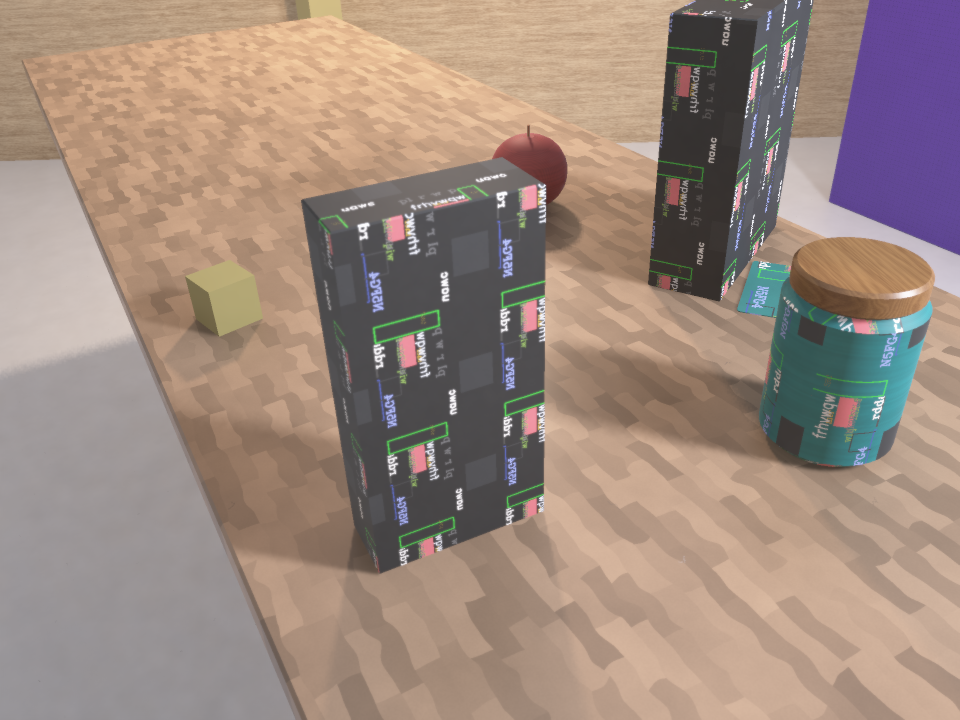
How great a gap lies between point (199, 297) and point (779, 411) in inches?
15.90

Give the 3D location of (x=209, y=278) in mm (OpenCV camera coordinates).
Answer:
(-197, -59, 612)

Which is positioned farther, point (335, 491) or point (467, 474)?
point (335, 491)

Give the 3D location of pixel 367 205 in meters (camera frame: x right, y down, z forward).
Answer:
(-0.045, -0.062, 0.335)

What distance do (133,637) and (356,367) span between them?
102.6cm

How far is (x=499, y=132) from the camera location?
3.200 feet

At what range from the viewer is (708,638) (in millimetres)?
377

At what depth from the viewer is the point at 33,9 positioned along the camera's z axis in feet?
8.686

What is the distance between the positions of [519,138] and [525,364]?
1.371 feet

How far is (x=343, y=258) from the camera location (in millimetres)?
323

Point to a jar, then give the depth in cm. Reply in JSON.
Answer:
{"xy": [845, 349], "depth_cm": 42.4}

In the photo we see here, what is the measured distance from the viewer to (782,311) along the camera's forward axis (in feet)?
1.478

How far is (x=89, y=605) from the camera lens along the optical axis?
1.243 metres

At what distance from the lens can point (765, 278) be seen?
655 millimetres

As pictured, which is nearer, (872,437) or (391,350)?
(391,350)

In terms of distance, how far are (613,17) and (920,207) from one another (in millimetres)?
1097

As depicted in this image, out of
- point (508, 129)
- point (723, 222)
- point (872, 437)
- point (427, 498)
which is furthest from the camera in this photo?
point (508, 129)

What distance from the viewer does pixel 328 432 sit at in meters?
0.514
